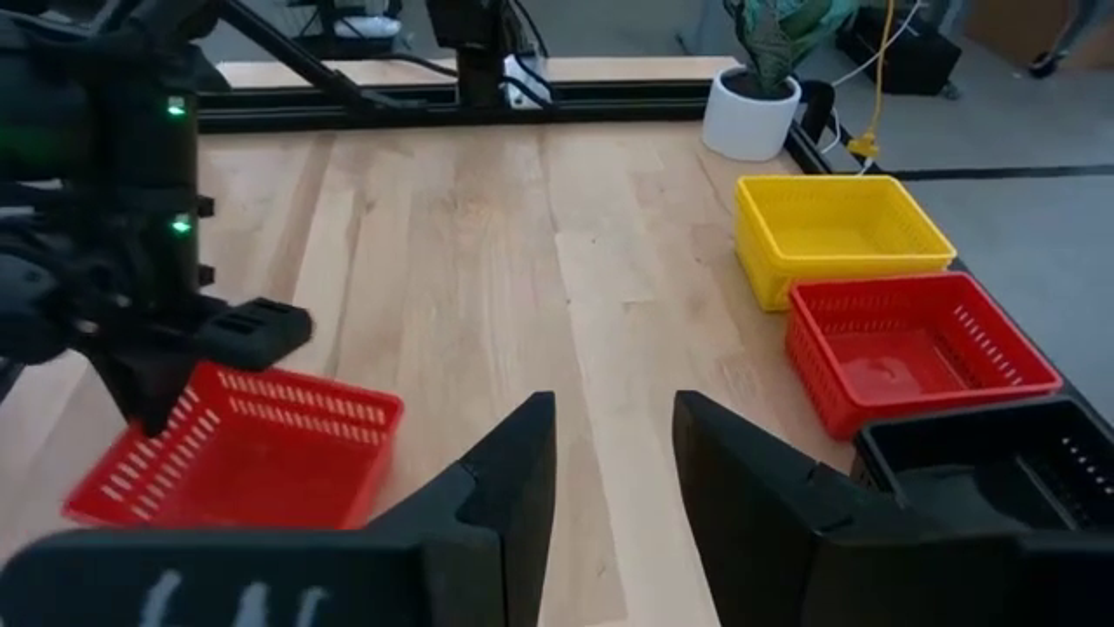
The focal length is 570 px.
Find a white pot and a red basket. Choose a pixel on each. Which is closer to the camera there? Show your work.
White pot: at (749, 122), depth: about 61.8 cm
Red basket: at (907, 347), depth: about 46.1 cm
Depths: 46.1 < 61.8
Closer to the camera: red basket
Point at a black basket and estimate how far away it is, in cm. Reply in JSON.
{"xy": [999, 467], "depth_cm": 38.6}
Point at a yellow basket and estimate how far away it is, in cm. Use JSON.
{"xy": [825, 227], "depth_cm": 54.0}
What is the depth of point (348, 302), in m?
0.476
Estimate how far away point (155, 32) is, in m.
0.243
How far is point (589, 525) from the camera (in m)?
0.359
